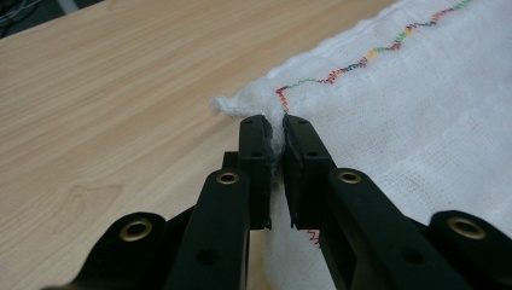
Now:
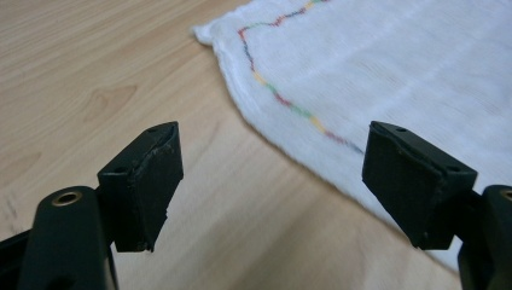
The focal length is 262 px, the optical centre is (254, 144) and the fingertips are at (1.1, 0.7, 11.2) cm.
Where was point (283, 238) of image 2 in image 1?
out of view
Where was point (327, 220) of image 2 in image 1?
out of view
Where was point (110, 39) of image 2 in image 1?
[102, 114]
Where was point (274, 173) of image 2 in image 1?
out of view
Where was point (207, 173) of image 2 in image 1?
out of view
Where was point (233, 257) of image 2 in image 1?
out of view
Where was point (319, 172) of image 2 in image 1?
out of view
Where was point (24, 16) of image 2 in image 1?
[16, 76]
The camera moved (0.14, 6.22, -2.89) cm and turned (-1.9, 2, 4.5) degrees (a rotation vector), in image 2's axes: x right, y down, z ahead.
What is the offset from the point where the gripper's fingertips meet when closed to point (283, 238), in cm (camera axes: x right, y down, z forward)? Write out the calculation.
Match in image 1: out of view, so can't triangulate
Depth by eye ≈ 12.4 cm
Right of the camera = (x − centre x) × depth ÷ focal length = (283 − 254) × 12.4 ÷ 262 = 1.4 cm
Down from the camera = (y − centre y) × depth ÷ focal length = (238 − 144) × 12.4 ÷ 262 = 4.4 cm
Offset = (right, down, depth) − fingertips = (1.4, 4.4, 12.4) − (1.1, 0.7, 11.2) = (0.3, 3.7, 1.2) cm
Between the fingers? no
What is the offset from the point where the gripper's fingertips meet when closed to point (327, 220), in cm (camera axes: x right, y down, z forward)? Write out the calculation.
Match in image 1: out of view, so can't triangulate
Depth by eye ≈ 12.9 cm
Right of the camera = (x − centre x) × depth ÷ focal length = (327 − 254) × 12.9 ÷ 262 = 3.6 cm
Down from the camera = (y − centre y) × depth ÷ focal length = (220 − 144) × 12.9 ÷ 262 = 3.7 cm
Offset = (right, down, depth) − fingertips = (3.6, 3.7, 12.9) − (1.1, 0.7, 11.2) = (2.5, 3.0, 1.7) cm
Between the fingers? no
